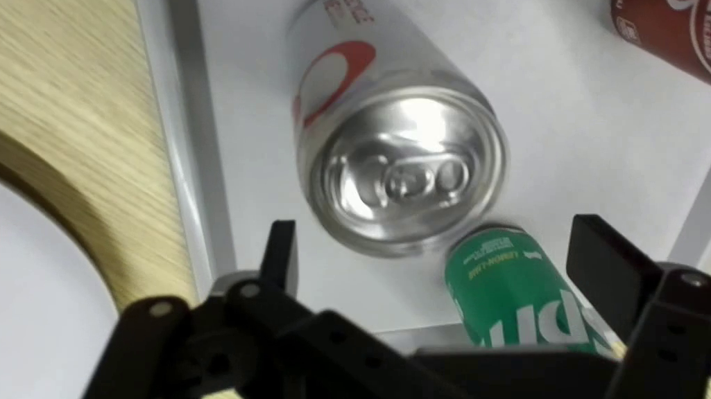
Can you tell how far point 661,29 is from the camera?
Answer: About 19.5 centimetres.
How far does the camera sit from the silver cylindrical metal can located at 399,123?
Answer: Roughly 13.4 centimetres from the viewpoint.
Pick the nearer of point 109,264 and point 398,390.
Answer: Pretty sure it's point 398,390.
